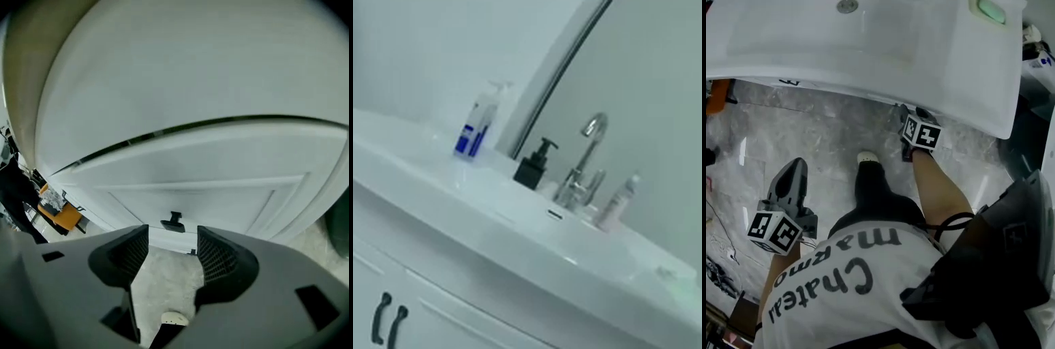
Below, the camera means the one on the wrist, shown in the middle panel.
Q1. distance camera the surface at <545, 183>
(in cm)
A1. 71.3cm.

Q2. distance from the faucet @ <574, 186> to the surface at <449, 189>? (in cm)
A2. 43.4cm.

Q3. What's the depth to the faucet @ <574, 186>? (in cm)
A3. 64.7cm.

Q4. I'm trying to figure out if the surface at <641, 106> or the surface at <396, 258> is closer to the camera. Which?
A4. The surface at <396, 258>.

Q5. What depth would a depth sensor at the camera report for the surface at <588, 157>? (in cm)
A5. 65.4cm.

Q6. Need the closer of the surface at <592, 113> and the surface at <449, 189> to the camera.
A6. The surface at <449, 189>.

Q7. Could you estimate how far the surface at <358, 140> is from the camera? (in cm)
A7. 29.5cm.

